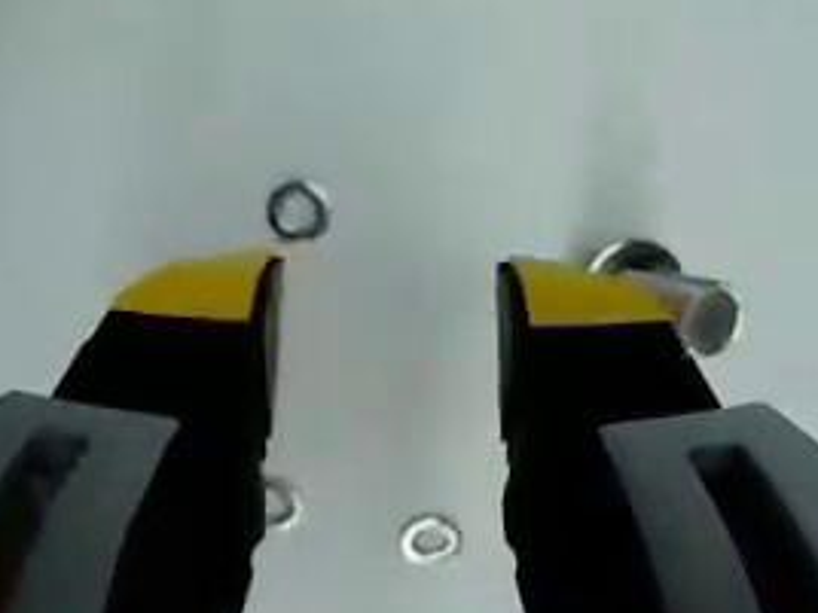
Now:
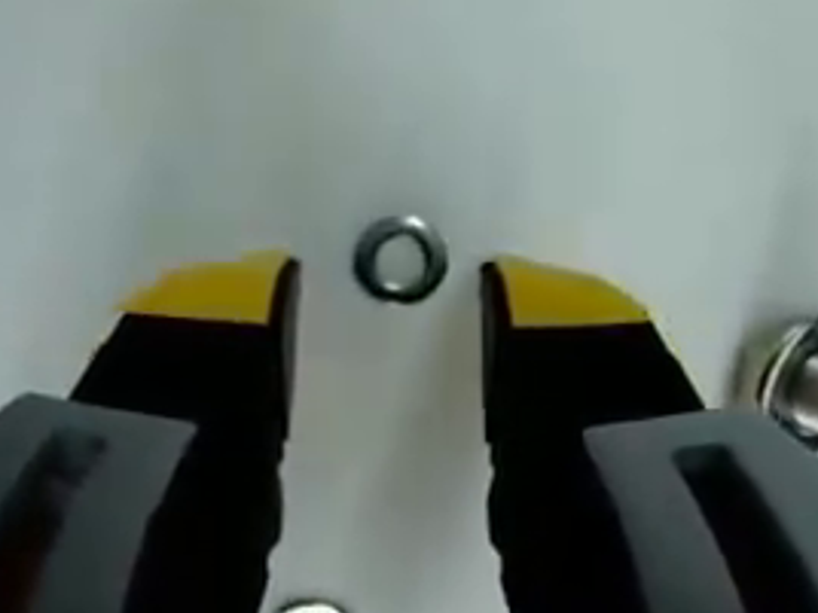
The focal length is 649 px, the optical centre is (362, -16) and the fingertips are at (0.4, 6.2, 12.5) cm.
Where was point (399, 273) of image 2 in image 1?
[295, 219]
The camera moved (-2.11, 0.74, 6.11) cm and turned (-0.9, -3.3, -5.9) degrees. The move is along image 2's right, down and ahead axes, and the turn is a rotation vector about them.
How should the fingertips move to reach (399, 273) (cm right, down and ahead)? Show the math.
Match in image 1: (295, 219)
Lens distortion: too large to triangulate
Depth ~ 12.6 cm
Right of the camera ~ 0.8 cm
Down from the camera ~ 6.0 cm
Offset = (right, down, depth) - fingertips = (0.8, 6.0, 12.6) - (0.4, 6.2, 12.5) = (0.4, -0.2, 0.1) cm
If I closed now, would that point be between the fingertips? yes
